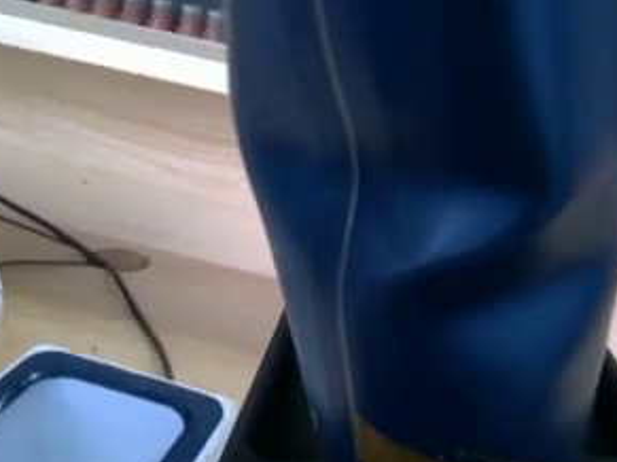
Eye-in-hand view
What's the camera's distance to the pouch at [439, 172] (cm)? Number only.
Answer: 4.7
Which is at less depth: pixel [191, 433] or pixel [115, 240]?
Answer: pixel [191, 433]
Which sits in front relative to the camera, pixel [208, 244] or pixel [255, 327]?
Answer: pixel [255, 327]
